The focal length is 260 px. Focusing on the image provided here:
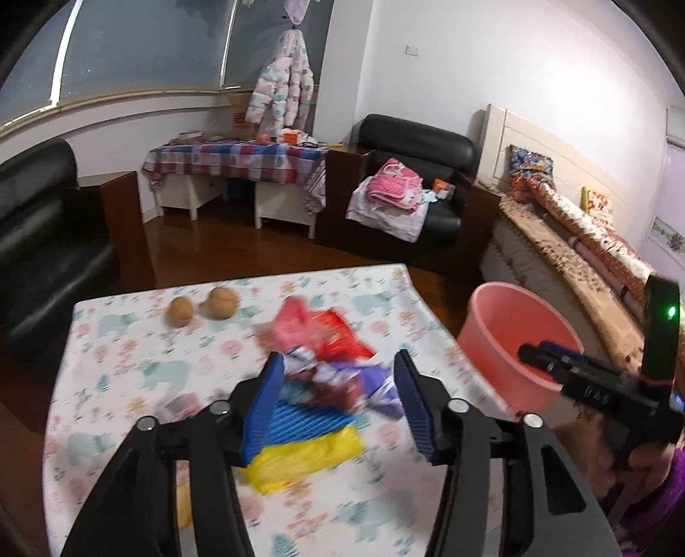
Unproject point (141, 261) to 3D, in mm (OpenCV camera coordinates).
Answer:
(-791, -117, 829)

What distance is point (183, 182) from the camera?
1420 millimetres

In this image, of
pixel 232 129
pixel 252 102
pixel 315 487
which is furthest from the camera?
pixel 232 129

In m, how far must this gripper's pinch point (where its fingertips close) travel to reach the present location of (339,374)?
0.060

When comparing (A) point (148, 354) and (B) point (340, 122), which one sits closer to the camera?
(A) point (148, 354)

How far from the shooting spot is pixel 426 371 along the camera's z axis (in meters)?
0.276

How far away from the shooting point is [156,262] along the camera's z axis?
116.7 cm

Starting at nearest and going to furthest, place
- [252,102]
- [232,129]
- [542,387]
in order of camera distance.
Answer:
[542,387]
[252,102]
[232,129]

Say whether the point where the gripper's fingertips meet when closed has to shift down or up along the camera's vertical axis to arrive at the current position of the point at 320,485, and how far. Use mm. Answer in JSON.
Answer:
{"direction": "down", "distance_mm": 118}

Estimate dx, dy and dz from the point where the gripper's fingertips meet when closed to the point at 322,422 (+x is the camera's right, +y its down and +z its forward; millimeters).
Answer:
(-14, 70, 62)

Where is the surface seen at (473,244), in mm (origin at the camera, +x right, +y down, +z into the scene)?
(692, -242, 1239)

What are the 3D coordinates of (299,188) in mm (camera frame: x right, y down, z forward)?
(-222, -554, 1349)

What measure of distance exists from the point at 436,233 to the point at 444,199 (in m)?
0.275

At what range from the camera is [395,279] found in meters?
0.399

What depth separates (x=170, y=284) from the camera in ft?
3.451

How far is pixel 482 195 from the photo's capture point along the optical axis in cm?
108.9

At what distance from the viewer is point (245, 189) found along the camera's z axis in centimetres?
185.8

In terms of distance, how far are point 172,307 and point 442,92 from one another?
2.010 metres

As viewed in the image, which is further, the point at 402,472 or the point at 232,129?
the point at 232,129

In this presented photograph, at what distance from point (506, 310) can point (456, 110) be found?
5.706 ft

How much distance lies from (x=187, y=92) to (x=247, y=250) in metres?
1.415

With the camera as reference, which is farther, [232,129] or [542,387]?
[232,129]

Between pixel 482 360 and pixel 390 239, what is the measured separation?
1.114 meters

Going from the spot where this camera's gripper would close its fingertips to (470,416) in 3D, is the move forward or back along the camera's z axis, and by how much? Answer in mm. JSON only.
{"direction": "back", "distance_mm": 63}

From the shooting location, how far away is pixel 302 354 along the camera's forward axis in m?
0.203

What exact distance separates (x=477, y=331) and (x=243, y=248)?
4.338ft

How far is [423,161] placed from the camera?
1.489m
